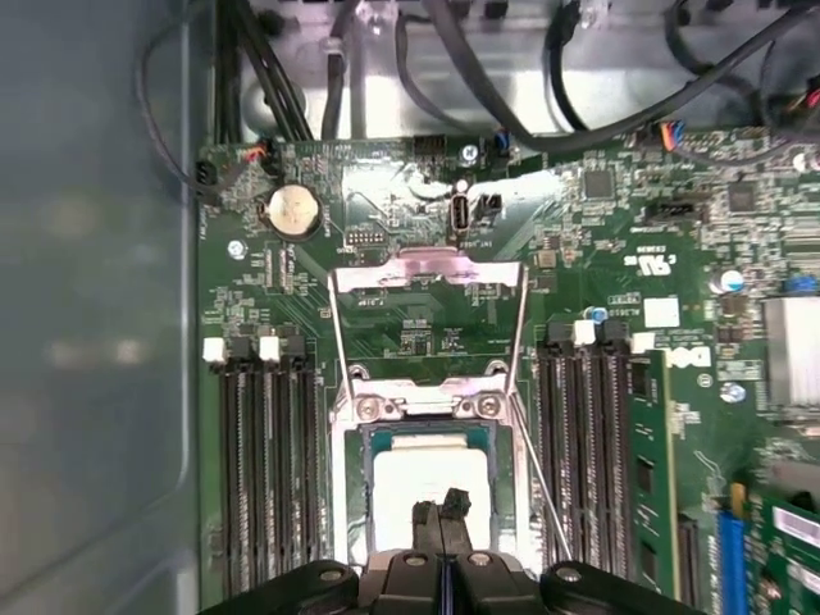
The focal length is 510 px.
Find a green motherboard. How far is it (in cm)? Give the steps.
Pixel: (428, 294)
Opposite edges: (200, 374), (768, 374)
Apparent size = 768 - 200 = 568 px
Real size: about 22.7 cm
Distance from the camera = focal length * real size / apparent size = 510 * 22.7 / 568 = 20.4 cm
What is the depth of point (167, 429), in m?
0.182
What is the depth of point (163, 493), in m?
0.177
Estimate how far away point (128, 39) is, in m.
0.164
